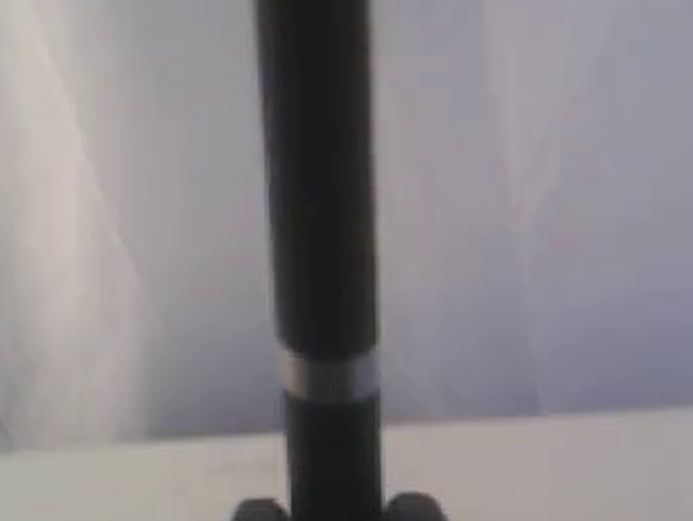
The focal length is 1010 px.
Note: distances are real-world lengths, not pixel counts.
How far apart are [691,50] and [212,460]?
1.203ft

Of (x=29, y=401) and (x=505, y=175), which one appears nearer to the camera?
(x=505, y=175)

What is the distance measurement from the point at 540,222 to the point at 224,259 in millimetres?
201

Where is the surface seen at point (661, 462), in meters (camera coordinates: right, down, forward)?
(0.177, 0.114, 0.572)

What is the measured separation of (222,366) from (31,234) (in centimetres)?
15.7

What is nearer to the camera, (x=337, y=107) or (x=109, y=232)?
(x=337, y=107)

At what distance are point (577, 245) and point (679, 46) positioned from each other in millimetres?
130

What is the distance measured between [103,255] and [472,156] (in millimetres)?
252

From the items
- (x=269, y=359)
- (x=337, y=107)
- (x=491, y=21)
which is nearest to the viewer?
(x=337, y=107)

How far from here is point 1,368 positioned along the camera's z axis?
745 millimetres

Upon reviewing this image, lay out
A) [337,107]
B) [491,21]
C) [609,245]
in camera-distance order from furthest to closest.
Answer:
1. [609,245]
2. [491,21]
3. [337,107]

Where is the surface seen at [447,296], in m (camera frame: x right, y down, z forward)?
(0.065, 0.023, 0.648)

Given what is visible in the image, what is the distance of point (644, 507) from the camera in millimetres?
547

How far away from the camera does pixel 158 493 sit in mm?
614

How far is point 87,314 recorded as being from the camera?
2.295ft

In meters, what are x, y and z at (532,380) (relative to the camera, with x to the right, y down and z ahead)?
(0.123, 0.080, 0.672)

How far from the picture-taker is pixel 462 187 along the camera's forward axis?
0.607 m

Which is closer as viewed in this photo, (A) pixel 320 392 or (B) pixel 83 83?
(A) pixel 320 392

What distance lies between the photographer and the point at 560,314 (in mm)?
644

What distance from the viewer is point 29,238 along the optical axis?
67.2cm

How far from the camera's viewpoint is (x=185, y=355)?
2.313 feet

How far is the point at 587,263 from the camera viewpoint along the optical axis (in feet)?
2.045

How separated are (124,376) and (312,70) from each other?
671mm
